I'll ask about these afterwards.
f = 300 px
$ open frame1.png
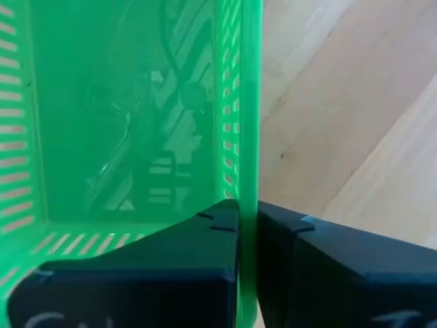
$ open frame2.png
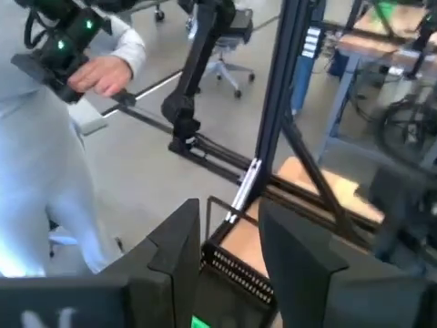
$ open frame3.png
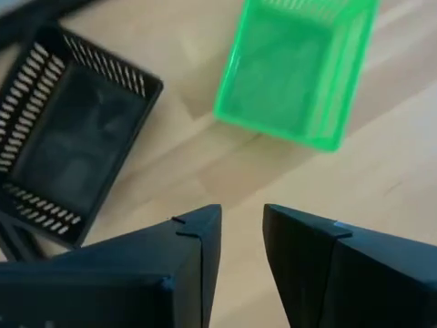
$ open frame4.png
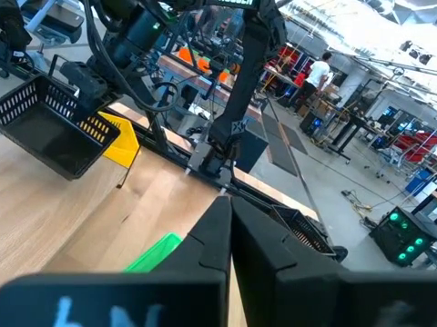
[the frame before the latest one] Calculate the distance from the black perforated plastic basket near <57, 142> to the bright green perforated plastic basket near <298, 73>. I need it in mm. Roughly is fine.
245 millimetres
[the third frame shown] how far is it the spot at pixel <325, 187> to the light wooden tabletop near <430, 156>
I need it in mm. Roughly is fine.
129 millimetres
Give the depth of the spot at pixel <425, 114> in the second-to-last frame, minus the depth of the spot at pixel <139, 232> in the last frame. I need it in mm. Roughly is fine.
-165 millimetres
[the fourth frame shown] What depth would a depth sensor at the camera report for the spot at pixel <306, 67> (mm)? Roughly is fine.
5170 millimetres
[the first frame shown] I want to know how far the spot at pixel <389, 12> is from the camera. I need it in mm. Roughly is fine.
121 millimetres
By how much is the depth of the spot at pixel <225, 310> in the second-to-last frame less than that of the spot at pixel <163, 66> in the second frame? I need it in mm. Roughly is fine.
2735 millimetres
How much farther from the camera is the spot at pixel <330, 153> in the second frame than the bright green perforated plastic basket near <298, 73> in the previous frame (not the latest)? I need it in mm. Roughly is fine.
1642 millimetres
